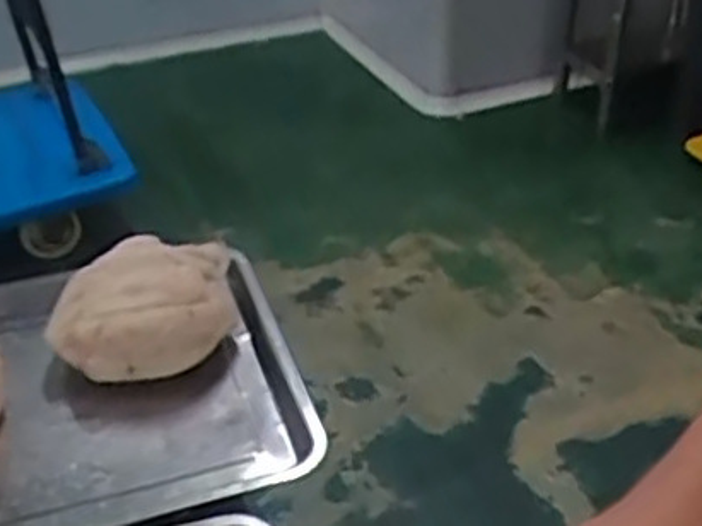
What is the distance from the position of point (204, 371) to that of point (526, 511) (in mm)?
1081

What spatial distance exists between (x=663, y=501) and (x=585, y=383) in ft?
5.776

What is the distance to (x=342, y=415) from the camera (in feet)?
6.723

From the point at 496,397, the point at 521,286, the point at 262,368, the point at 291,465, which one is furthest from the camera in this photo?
the point at 521,286

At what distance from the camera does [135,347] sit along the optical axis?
2.815 feet

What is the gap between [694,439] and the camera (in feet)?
1.398

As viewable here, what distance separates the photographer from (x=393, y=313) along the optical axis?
94.66 inches

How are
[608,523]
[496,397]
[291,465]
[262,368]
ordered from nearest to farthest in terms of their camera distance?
[608,523] < [291,465] < [262,368] < [496,397]

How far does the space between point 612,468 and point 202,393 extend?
1.206 meters

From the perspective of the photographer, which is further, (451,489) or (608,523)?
(451,489)

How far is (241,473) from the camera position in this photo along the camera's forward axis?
2.553ft

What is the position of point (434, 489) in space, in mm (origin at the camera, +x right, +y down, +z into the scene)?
(160, 434, 1912)

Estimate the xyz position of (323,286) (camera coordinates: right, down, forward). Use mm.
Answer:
(-68, 58, 2512)

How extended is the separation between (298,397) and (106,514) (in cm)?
18.1

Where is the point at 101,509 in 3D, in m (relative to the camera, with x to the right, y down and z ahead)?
(-0.186, 0.184, 0.751)

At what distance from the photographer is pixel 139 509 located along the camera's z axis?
0.745 metres

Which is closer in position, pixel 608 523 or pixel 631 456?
pixel 608 523

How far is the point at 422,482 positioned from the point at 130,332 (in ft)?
3.884

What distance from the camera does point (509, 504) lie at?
183.0 cm

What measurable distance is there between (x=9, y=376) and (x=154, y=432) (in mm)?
166

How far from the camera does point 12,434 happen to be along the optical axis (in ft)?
2.728

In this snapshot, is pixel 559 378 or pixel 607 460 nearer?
pixel 607 460

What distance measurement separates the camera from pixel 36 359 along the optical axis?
93.4cm
